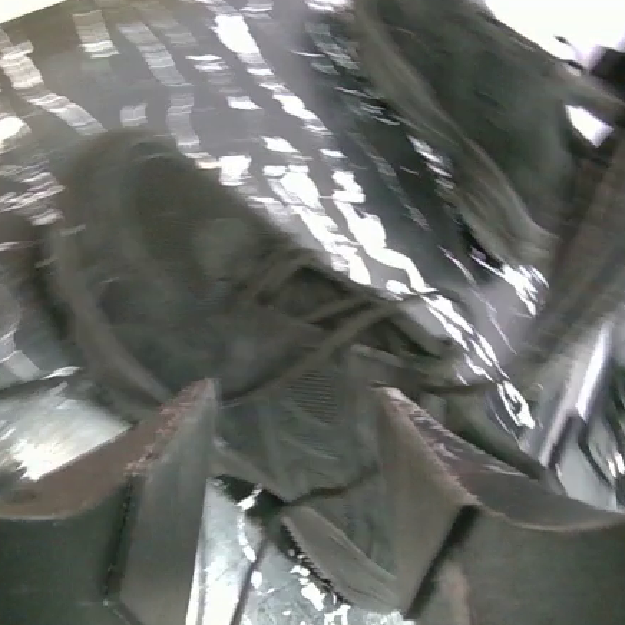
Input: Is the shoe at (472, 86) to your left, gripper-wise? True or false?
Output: false
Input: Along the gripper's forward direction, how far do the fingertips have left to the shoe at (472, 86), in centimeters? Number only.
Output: 31.2
